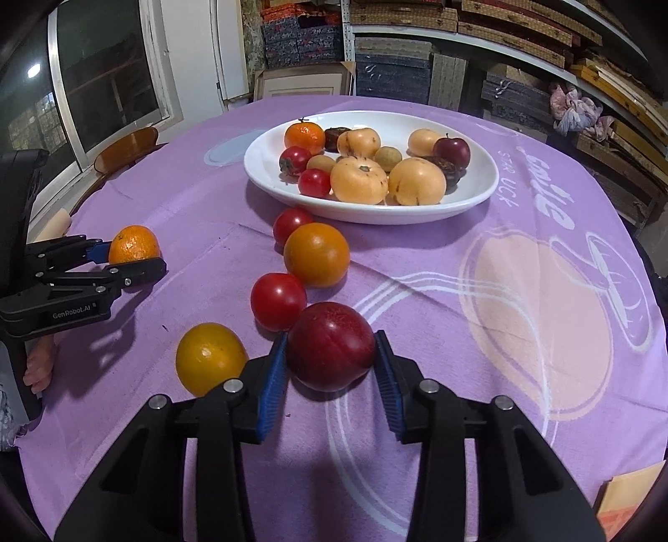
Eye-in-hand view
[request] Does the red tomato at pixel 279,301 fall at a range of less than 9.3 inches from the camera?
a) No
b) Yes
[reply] b) Yes
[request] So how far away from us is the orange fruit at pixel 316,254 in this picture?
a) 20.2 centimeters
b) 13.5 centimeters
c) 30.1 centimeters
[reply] b) 13.5 centimeters
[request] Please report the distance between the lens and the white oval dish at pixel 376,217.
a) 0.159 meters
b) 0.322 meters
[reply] a) 0.159 meters
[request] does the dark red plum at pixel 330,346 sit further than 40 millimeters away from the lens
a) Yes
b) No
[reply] a) Yes
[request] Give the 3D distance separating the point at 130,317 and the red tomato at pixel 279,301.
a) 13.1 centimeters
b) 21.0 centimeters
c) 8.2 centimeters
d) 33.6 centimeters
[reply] a) 13.1 centimeters
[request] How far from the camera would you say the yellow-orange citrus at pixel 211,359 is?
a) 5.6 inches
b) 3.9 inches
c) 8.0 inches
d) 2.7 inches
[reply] b) 3.9 inches
